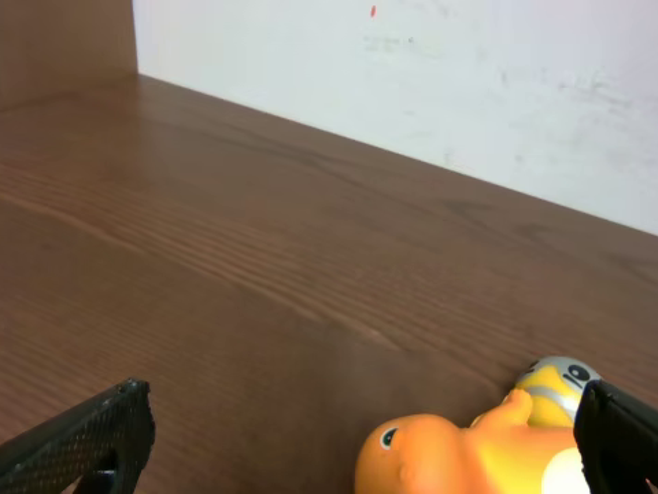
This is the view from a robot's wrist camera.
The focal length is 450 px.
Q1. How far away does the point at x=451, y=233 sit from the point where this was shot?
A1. 47.9 cm

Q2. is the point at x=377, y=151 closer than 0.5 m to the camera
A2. no

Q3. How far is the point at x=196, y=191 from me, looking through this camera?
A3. 47.2 cm

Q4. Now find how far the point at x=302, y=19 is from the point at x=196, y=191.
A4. 29.0 cm

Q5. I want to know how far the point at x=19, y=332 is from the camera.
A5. 30.1 cm

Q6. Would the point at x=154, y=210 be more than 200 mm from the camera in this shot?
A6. yes

